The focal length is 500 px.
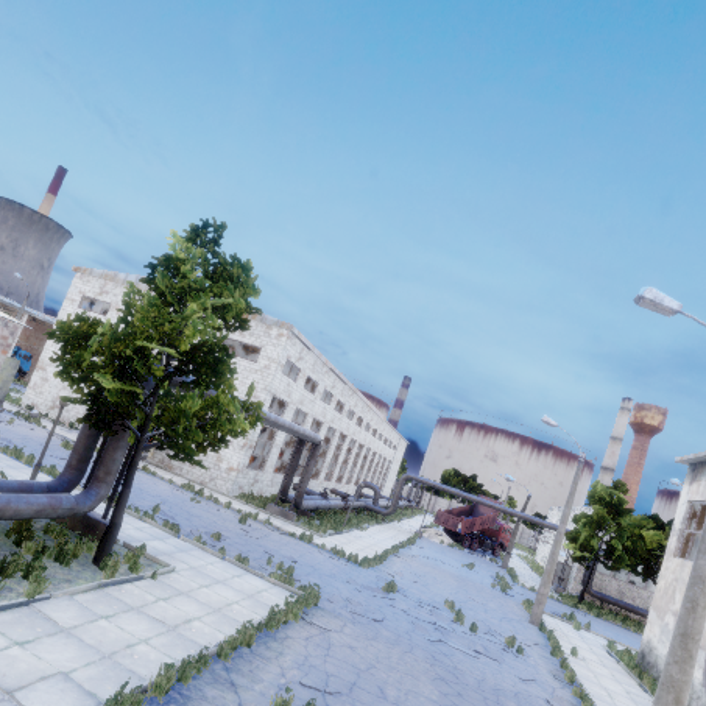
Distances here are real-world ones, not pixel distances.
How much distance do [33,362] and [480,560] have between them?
5746 cm

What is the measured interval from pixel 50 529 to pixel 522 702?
44.6 feet

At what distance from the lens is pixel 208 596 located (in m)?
12.3

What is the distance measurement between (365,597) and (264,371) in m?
16.8

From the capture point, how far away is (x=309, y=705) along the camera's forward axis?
8295 mm

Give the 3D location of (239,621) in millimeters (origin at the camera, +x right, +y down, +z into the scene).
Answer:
(-2805, 6560, 11493)

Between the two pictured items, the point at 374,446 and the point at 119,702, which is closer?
the point at 119,702

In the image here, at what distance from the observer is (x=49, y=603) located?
28.8 feet

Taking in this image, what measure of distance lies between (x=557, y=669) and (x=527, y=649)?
75.8 inches

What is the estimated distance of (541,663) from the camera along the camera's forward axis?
59.1 feet

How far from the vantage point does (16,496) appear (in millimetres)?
10439

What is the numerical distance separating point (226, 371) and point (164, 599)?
5.86 m

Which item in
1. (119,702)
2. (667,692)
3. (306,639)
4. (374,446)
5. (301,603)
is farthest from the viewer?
(374,446)

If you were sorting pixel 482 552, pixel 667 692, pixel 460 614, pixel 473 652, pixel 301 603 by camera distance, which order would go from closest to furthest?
pixel 667 692 → pixel 301 603 → pixel 473 652 → pixel 460 614 → pixel 482 552

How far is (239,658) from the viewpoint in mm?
9624

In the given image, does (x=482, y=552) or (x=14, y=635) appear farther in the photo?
(x=482, y=552)

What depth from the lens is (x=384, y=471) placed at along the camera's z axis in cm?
7721

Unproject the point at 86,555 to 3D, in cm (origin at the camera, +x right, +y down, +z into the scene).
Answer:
(-688, 523, 1194)

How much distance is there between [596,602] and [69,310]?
49276mm

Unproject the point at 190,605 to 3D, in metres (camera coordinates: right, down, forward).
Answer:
(-3.94, 6.12, 11.32)

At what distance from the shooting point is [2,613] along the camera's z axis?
7960 mm

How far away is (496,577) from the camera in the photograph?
1454 inches

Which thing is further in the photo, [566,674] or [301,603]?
[566,674]
